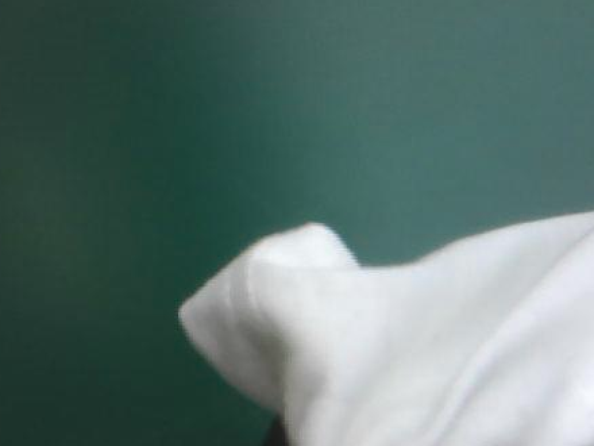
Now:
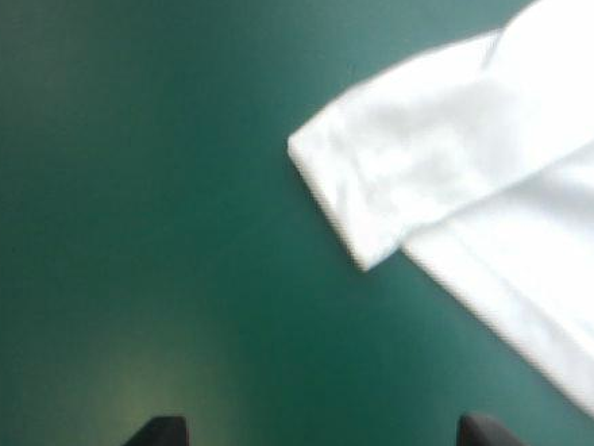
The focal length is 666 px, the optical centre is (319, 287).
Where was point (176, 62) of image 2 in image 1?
[164, 308]
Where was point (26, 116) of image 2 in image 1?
[44, 343]
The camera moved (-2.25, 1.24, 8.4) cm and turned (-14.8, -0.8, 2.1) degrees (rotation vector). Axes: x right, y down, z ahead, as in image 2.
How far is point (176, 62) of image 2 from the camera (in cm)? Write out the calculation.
In image 1: (164, 308)
Lens distortion: small
With the camera's turn undone = (164, 308) rotated by (14.8, 0.8, -2.1) degrees = (168, 139)
Disparity in y = 139 - 62 = 77 px
Pixels from centre = 139 - 287 = -148 px
Depth = (focal length * move down - pixels from centre * move ahead) / disparity = (666 * 1.24 - (-148) * 8.4) / 77 = (825.84 - (-1243.2)) / 77 = 2069.04 / 77 = 26.9 cm
